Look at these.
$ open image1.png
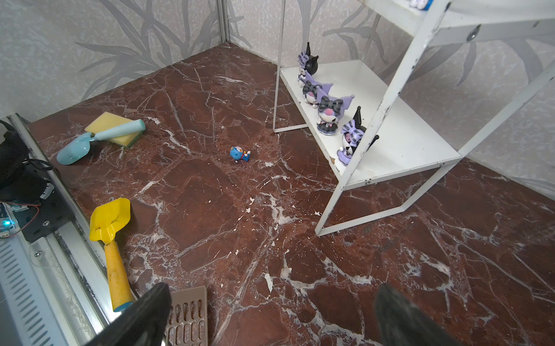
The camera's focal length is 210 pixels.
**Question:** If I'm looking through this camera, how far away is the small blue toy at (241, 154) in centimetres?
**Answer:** 48.3

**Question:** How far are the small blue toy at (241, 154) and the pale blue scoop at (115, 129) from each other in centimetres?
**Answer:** 29.7

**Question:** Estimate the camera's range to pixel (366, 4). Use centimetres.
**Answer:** 19.0

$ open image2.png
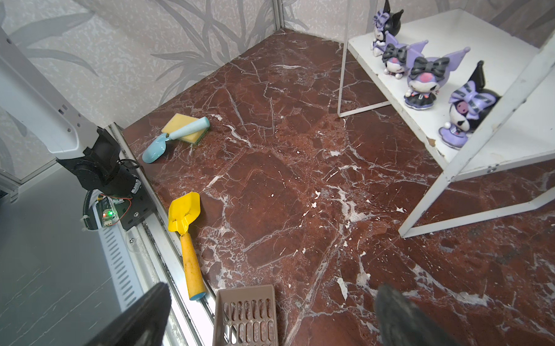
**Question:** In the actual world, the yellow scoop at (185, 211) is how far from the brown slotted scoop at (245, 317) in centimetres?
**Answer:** 20.4

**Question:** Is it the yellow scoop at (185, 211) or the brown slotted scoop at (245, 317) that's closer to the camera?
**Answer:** brown slotted scoop

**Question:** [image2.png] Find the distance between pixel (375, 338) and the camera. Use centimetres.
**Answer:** 27.3

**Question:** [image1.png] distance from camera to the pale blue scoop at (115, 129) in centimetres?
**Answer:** 47.2

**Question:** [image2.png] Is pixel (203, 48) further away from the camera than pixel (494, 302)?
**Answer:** yes

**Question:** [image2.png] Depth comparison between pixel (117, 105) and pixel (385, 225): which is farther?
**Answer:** pixel (117, 105)

